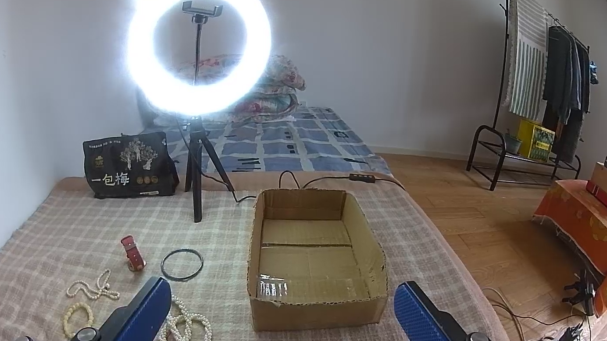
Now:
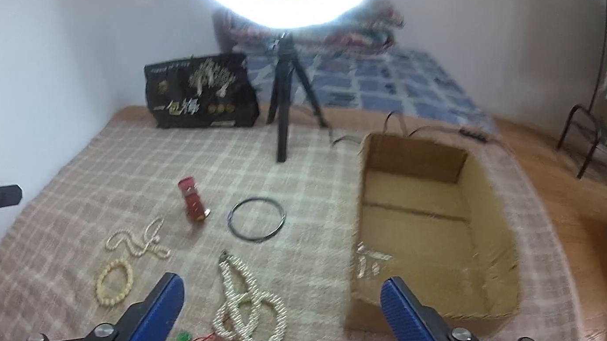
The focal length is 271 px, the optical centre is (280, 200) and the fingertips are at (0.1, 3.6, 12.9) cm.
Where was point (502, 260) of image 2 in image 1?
[376, 267]
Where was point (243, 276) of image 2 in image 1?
[177, 304]
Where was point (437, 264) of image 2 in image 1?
[325, 279]
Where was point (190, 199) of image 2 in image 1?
[131, 252]
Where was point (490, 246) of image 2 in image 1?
[366, 260]
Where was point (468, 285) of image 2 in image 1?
[352, 290]
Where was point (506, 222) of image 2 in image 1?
[381, 240]
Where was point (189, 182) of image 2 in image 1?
[128, 239]
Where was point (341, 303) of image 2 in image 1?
[250, 314]
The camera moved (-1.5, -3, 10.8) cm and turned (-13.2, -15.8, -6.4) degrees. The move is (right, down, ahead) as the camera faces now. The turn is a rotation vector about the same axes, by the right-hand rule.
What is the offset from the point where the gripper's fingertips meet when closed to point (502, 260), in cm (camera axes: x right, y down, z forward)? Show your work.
In image 1: (376, 267)
Lens distortion: too large to triangulate
Depth: about 20.7 cm
Right of the camera: about 23.4 cm
Down from the camera: about 6.3 cm
Offset = (right, down, depth) - fingertips = (23.4, 6.3, 20.7) - (0.1, 3.6, 12.9) = (23.3, 2.7, 7.8) cm
Between the fingers? no
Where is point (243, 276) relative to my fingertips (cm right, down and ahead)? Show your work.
In image 1: (177, 304)
Lens distortion: too large to triangulate
Depth: about 27.4 cm
Right of the camera: about -3.8 cm
Down from the camera: about 7.9 cm
Offset = (right, down, depth) - fingertips = (-3.8, 7.9, 27.4) - (0.1, 3.6, 12.9) = (-3.9, 4.3, 14.5) cm
Between the fingers? no
